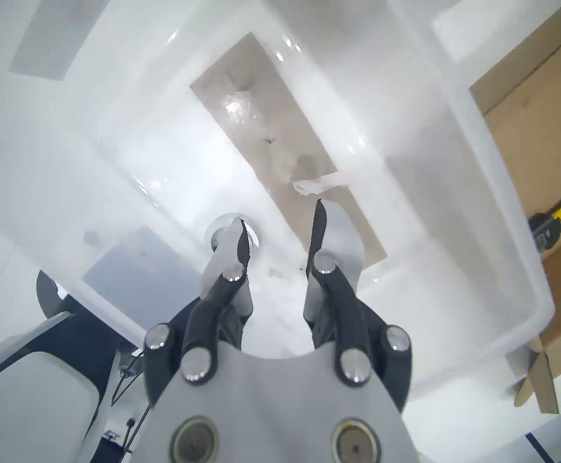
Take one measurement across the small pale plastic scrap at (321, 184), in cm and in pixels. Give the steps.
Real size ≈ 4.6 cm
Opposite edges: (295, 190), (349, 178)
Size in pixels = √((349 − 295)² + (190 − 178)²) = 55 px
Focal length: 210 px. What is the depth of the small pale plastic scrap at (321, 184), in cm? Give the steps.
Distance from the camera = focal length × real size / size in pixels = 210 × 4.6 / 55 = 17.6 cm
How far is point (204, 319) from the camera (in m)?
0.069
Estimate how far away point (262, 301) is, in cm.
22.1
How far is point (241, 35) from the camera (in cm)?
14.0
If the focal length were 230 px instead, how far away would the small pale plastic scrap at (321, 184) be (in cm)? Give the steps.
Distance from the camera = focal length × real size / size in pixels = 230 × 4.6 / 55 = 19.2 cm
